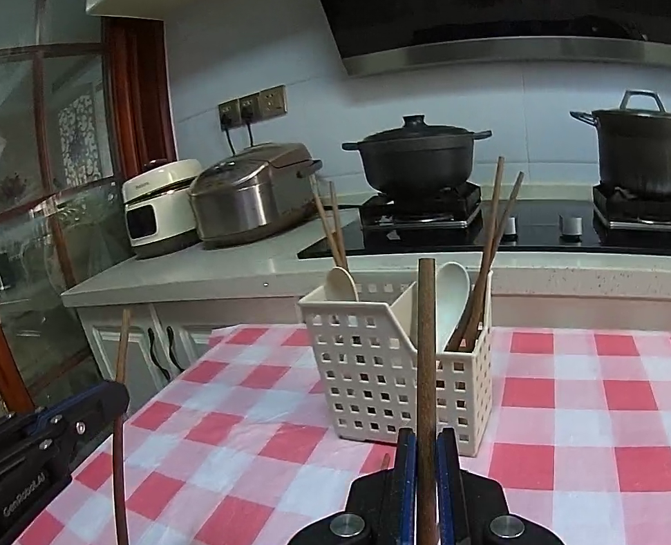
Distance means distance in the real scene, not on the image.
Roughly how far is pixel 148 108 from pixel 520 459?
157.4 centimetres

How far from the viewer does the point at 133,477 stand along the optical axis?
39.2 centimetres

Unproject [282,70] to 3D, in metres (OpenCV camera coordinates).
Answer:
(-0.182, -0.612, 1.195)

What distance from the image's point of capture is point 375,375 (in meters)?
0.347

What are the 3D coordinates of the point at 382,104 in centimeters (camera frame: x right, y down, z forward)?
(11.0, -46.4, 110.9)

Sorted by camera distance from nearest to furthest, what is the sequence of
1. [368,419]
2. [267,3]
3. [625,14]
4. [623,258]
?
[368,419] → [623,258] → [625,14] → [267,3]

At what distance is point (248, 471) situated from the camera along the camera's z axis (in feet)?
1.232

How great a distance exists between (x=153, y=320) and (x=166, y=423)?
44.6 centimetres

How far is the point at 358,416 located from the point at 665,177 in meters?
0.662

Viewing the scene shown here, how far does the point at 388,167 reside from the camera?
0.788 m

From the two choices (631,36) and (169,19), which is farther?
(169,19)

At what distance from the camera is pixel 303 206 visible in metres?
1.065

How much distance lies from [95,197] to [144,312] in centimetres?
85.7

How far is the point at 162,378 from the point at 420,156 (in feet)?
2.462

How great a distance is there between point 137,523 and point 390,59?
1.044m

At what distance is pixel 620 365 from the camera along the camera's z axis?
405 mm

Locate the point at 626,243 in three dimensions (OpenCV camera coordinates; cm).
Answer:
(43.1, -5.9, 53.7)

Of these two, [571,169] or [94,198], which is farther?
[94,198]

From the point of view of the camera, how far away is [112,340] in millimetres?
1012

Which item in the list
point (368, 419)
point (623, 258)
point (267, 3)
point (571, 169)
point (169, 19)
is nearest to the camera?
point (368, 419)

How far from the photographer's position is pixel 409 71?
1050 mm

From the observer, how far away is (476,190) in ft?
2.780

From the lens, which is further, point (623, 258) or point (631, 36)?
point (631, 36)
